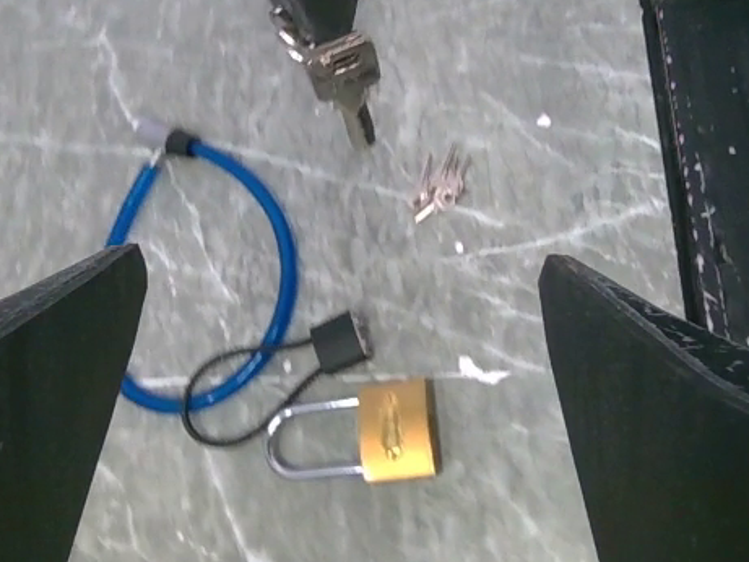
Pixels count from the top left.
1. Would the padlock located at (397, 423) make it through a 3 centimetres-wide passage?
no
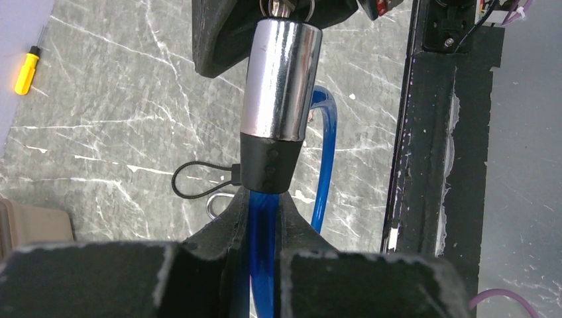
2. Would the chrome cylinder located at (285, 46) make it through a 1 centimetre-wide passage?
no
